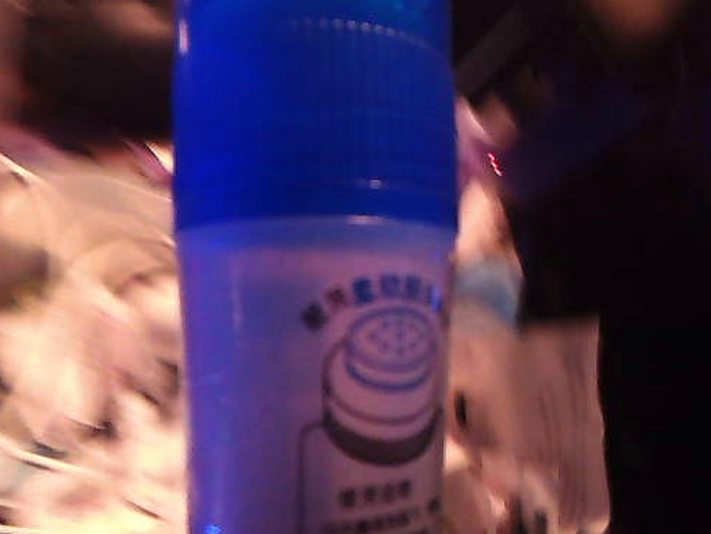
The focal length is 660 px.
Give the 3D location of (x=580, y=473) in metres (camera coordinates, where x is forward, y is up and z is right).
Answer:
(0.222, -0.070, 0.077)

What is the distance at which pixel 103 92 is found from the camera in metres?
0.367

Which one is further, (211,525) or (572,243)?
(572,243)

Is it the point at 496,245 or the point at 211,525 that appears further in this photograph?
the point at 496,245

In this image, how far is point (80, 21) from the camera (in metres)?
0.366

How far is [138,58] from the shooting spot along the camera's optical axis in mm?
373

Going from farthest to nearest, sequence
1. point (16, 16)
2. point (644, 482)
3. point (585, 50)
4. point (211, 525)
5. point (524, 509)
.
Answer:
point (585, 50) > point (644, 482) > point (16, 16) > point (524, 509) > point (211, 525)

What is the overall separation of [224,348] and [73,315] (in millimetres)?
183

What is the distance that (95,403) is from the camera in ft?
0.757

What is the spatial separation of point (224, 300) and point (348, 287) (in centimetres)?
1.3

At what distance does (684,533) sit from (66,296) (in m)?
0.343

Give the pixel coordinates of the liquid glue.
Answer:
(314, 274)

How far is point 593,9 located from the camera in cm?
41.0

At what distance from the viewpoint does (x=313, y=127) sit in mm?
68

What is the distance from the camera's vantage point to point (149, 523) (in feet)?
0.716

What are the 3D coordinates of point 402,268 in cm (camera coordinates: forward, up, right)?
(7.1, 0.0, 0.5)

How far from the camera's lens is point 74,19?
1.199ft

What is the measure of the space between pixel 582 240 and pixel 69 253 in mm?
343
